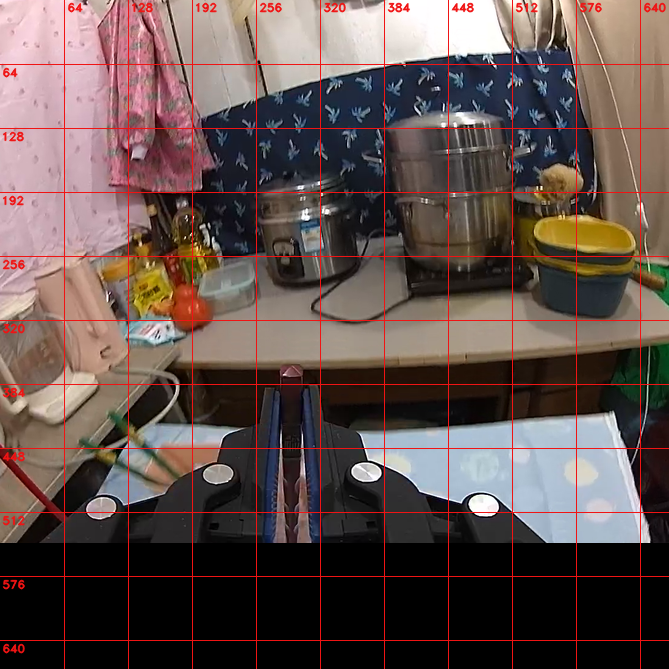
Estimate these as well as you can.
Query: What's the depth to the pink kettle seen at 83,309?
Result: 0.608 metres.
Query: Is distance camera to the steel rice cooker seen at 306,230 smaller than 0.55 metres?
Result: No.
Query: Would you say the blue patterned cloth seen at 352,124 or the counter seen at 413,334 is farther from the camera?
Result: The blue patterned cloth.
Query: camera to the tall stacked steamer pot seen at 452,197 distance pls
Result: 0.702 metres.
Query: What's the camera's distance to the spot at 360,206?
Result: 1.175 metres.
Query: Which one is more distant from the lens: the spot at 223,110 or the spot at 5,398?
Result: The spot at 223,110.
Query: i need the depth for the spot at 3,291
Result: 0.626 metres.
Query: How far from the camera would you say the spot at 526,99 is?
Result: 0.889 metres.
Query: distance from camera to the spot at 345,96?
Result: 1.015 metres.
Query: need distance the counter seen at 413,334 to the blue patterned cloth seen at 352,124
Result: 0.663 metres.
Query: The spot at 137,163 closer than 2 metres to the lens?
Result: Yes.
